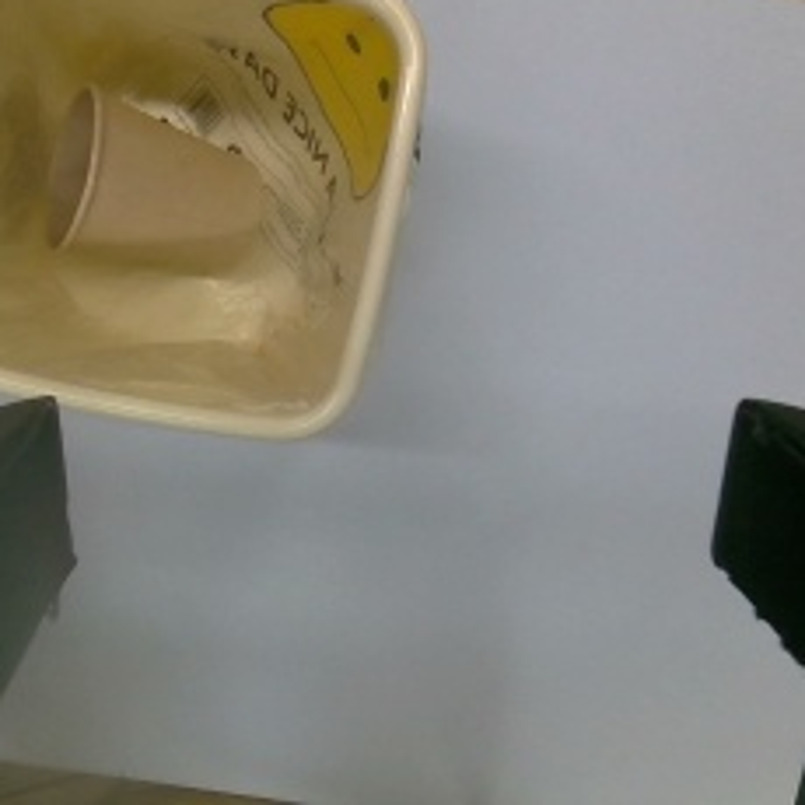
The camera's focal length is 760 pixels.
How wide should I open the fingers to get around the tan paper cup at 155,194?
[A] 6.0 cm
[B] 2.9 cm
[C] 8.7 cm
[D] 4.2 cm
[A] 6.0 cm
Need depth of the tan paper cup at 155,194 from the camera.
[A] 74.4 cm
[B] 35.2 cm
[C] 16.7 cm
[B] 35.2 cm
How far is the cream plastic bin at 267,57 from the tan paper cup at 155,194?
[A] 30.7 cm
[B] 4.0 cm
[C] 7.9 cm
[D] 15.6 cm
[C] 7.9 cm
